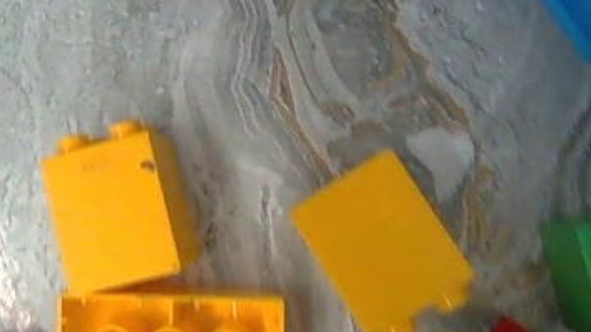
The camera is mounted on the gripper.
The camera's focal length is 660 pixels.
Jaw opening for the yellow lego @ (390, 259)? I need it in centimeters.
3.0 cm.
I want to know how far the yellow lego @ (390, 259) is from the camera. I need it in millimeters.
165 mm.
